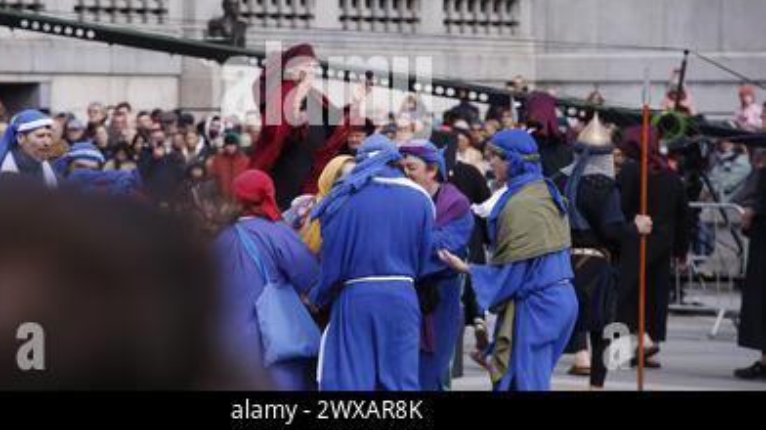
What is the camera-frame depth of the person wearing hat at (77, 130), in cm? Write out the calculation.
Opposite edges: (73, 117), (73, 143)
True size parallel to the image plane ≈ 22.9 cm
Size in pixels = 143 - 117 = 26 px
Focal length ≈ 2790 px
Depth = focal length · true size / size in pixels = 2790 · 22.9 / 26 = 2457.3 cm
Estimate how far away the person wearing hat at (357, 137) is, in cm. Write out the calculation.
Opposite edges: (369, 118), (340, 154)
True size parallel to the image plane ≈ 22.9 cm
Size in pixels = √((369 - 340)² + (154 - 118)²) = 46 px
Depth = focal length · true size / size in pixels = 2790 · 22.9 / 46 = 1388.9 cm
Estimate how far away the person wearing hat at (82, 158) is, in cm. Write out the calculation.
Opposite edges: (53, 165), (103, 154)
True size parallel to the image plane ≈ 26.4 cm
Size in pixels = √((103 - 53)² + (165 - 154)²) = 51 px
Depth = focal length · true size / size in pixels = 2790 · 26.4 / 51 = 1444.2 cm
